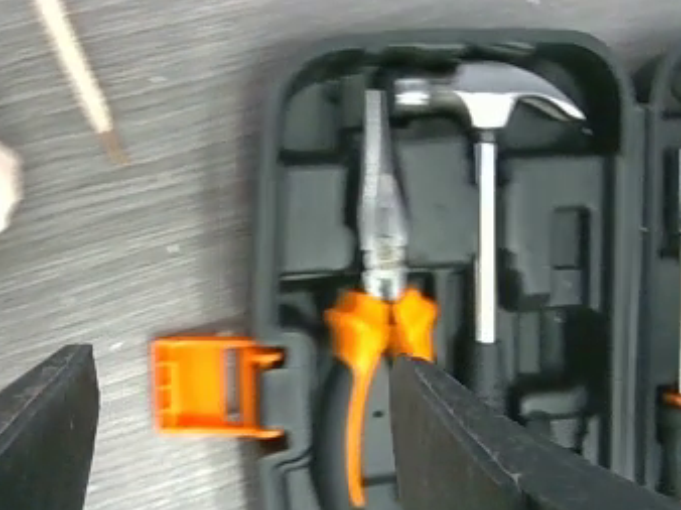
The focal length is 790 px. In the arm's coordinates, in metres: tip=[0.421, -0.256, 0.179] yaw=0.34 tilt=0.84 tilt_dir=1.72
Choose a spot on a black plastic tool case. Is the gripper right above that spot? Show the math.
Black plastic tool case: at (589, 293)
Where the gripper would land: (160, 294)
Gap right in the image: about 0.167 m
Gap up in the image: about 0.001 m
Image right, in the arm's axes = (cos(yaw), sin(yaw)) = (cos(0.34), sin(0.34)) = (0.943, 0.333)
Image up, in the arm's axes = (-sin(yaw), cos(yaw)) = (-0.333, 0.943)
Move = gap right * image right + gap up * image up = 0.167 * (0.943, 0.333) + 0.001 * (-0.333, 0.943) = (0.157, 0.057) m
Target = tip + move = (0.421, -0.256) + (0.157, 0.057) = (0.578, -0.199) m
Distance to move = sqrt(0.157^2 + 0.057^2) = 0.167 m
Lined up (within 0.02 m)? 0.167 >= 0.02, so no
